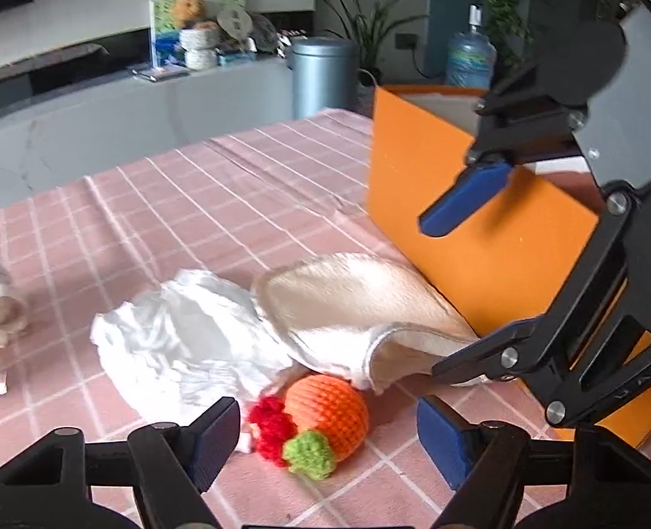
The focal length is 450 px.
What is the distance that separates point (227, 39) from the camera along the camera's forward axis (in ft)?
4.930

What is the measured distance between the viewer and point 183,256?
0.331 m

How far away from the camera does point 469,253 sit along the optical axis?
26.1cm

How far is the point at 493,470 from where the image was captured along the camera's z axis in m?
0.076

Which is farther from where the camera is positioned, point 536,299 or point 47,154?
point 47,154

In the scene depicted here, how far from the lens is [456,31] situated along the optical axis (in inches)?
87.20

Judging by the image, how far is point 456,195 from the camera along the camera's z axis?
0.193 metres

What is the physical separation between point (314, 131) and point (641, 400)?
1.636ft

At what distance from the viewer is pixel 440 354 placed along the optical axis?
0.680ft

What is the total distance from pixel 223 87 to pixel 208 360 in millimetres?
1452

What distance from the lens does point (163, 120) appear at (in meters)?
1.391

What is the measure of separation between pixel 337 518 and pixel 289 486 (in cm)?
2.7

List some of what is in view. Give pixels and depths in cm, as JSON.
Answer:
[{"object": "orange box", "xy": [495, 254], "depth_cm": 23.7}, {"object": "beige cloth", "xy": [355, 307], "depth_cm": 28.4}, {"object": "crocheted orange toy", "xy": [325, 417], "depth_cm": 17.8}, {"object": "crumpled white cloth", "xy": [188, 340], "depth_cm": 22.8}]

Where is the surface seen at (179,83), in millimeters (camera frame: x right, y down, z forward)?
(-490, -617, 1359)

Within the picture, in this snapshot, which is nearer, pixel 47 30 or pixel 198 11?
pixel 47 30

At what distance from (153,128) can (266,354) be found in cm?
137.9

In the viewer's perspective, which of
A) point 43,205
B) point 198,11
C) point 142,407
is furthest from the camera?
point 198,11

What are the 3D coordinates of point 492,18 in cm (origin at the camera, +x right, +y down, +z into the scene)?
(95.1, -144.5, 217.0)
